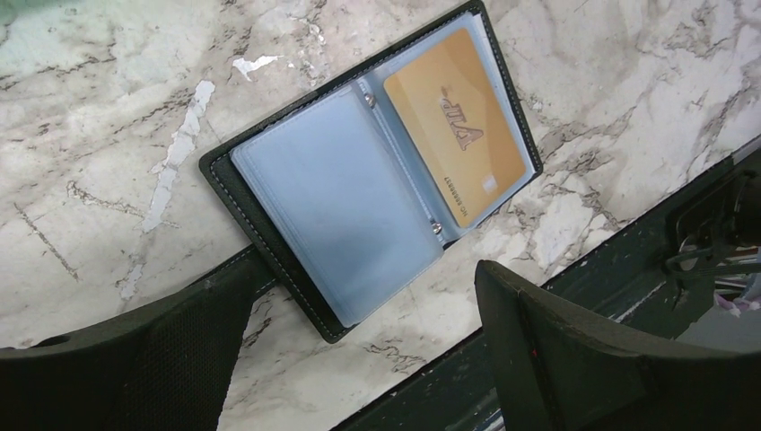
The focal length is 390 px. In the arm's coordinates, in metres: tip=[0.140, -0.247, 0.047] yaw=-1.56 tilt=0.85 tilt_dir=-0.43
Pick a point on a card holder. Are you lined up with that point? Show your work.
Card holder: at (334, 199)
Going straight down, the gripper lands at: (338, 253)
Error right in the picture ~ -0.001 m
Error up in the picture ~ 0.025 m
Picture right, in the arm's axes = (cos(yaw), sin(yaw)) = (cos(-1.56), sin(-1.56)) = (0.011, -1.000)
Picture up, in the arm's axes = (-sin(yaw), cos(yaw)) = (1.000, 0.011)
Move = error right * picture right + error up * picture up = -0.001 * (0.011, -1.000) + 0.025 * (1.000, 0.011) = (0.025, 0.001) m
New position = tip + move = (0.140, -0.247) + (0.025, 0.001) = (0.165, -0.246) m
Length of the move = sqrt(0.025**2 + 0.001**2) = 0.025 m
Lined up (within 0.02 m)? 0.025 >= 0.02, so no
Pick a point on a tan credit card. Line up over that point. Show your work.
Tan credit card: at (457, 126)
Going straight down, the gripper lands at: (338, 253)
Error right in the picture ~ 0.063 m
Error up in the picture ~ 0.059 m
Picture right, in the arm's axes = (cos(yaw), sin(yaw)) = (cos(-1.56), sin(-1.56)) = (0.011, -1.000)
Picture up, in the arm's axes = (-sin(yaw), cos(yaw)) = (1.000, 0.011)
Move = error right * picture right + error up * picture up = 0.063 * (0.011, -1.000) + 0.059 * (1.000, 0.011) = (0.060, -0.062) m
New position = tip + move = (0.140, -0.247) + (0.060, -0.062) = (0.200, -0.309) m
Length of the move = sqrt(0.060**2 + (-0.062)**2) = 0.086 m
Lined up before moving (within 0.02 m)? 0.086 >= 0.02, so no
